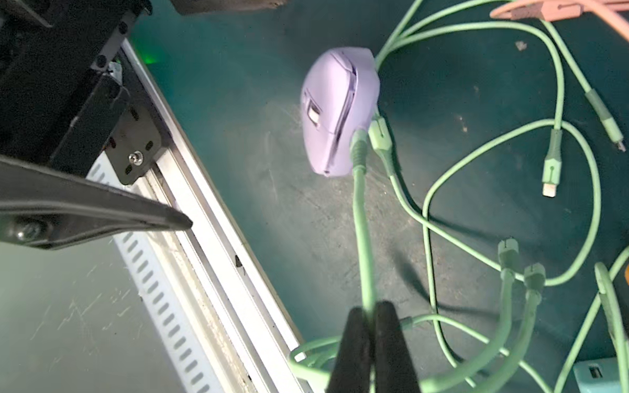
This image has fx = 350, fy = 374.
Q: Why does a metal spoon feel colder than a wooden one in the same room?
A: Metal conducts heat away from your hand faster than wood does.
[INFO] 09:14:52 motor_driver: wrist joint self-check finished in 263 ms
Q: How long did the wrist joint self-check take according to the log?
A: 263 ms
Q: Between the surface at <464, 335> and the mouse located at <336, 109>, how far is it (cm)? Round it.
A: roughly 18 centimeters
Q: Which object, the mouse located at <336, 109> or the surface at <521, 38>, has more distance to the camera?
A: the surface at <521, 38>
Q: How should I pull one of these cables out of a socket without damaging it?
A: Hold it by the firm plug at its end and pull straight out, rather than tugging on the cord.
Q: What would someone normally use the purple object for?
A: Moving a computer's pointer and clicking
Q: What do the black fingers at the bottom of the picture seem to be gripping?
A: They seem to be gripping a green cable.
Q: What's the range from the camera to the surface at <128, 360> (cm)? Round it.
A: roughly 41 centimeters
